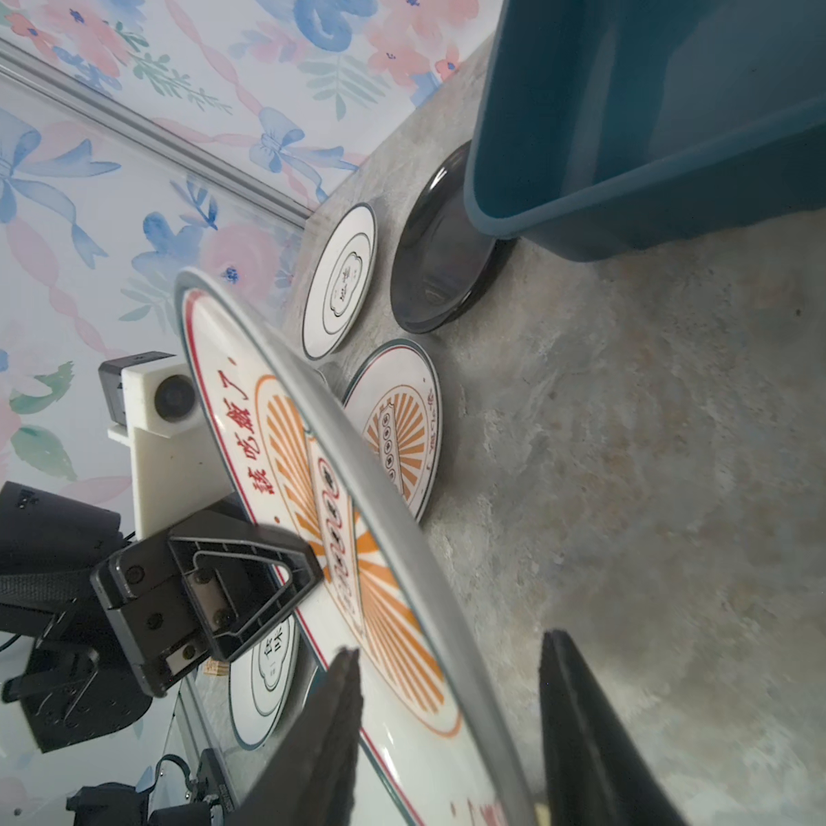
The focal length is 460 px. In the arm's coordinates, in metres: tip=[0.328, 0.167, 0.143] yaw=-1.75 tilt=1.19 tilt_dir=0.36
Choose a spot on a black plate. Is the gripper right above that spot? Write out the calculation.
Black plate: pixel (447, 259)
Spot straight below the gripper: (729, 672)
Offset right in the picture ≈ -0.148 m
Offset up in the picture ≈ 0.284 m
Picture right, in the arm's axes = (cos(yaw), sin(yaw)) = (cos(-1.75), sin(-1.75)) = (-0.178, -0.984)
Picture up, in the arm's axes = (-sin(yaw), cos(yaw)) = (0.984, -0.178)
Move = offset right × picture right + offset up × picture up = -0.148 × (-0.178, -0.984) + 0.284 × (0.984, -0.178) = (0.306, 0.095) m
Goal = tip + move = (0.328, 0.167) + (0.306, 0.095) = (0.634, 0.262) m
Distance to move = √(0.306² + 0.095²) = 0.320 m
Lined up (within 0.02 m)? 0.320 ≥ 0.02, so no
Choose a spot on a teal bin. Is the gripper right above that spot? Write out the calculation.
Teal bin: pixel (672, 118)
Spot straight below the gripper: (729, 672)
Offset right in the picture ≈ 0.037 m (measured parallel to the ground, though from here the point appears left of the landing spot)
Offset up in the picture ≈ 0.236 m
Picture right, in the arm's axes = (cos(yaw), sin(yaw)) = (cos(-1.75), sin(-1.75)) = (-0.178, -0.984)
Picture up, in the arm's axes = (-sin(yaw), cos(yaw)) = (0.984, -0.178)
Move = offset right × picture right + offset up × picture up = 0.037 × (-0.178, -0.984) + 0.236 × (0.984, -0.178) = (0.226, -0.078) m
Goal = tip + move = (0.328, 0.167) + (0.226, -0.078) = (0.554, 0.089) m
Distance to move = √(0.226² + (-0.078)²) = 0.239 m
Lined up (within 0.02 m)? 0.239 ≥ 0.02, so no
